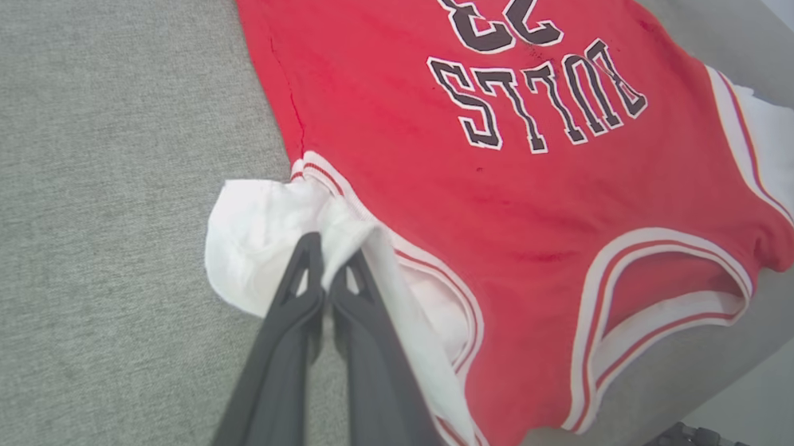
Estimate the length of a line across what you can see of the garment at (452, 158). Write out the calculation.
Physical size ~ 32.0 cm
Opposite edges: (239, 7), (690, 327)
Size in pixels = sqrt((690 - 239)**2 + (327 - 7)**2) = 553 px
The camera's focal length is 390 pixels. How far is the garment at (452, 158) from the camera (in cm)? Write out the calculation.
Depth = focal length * physical size / size in pixels = 390 * 32.0 / 553 = 22.6 cm
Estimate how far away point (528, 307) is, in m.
0.187
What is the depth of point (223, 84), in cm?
21.0
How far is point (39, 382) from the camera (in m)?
0.143
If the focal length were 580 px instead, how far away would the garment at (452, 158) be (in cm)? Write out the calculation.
Depth = focal length * physical size / size in pixels = 580 * 32.0 / 553 = 33.6 cm
